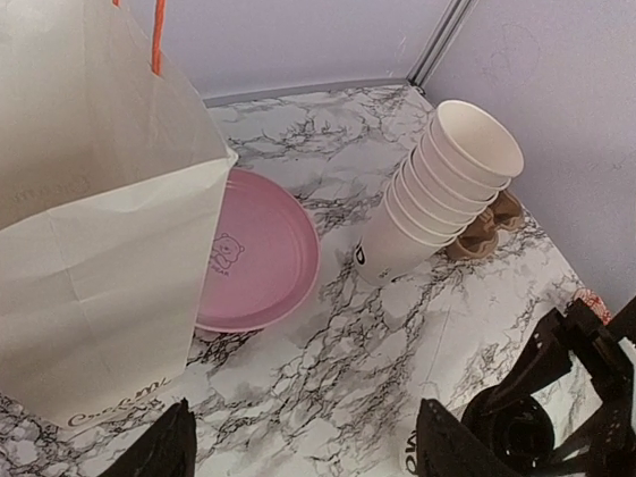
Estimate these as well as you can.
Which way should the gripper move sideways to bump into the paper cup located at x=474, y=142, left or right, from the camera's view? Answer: right
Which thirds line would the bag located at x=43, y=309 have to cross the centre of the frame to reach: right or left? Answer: right
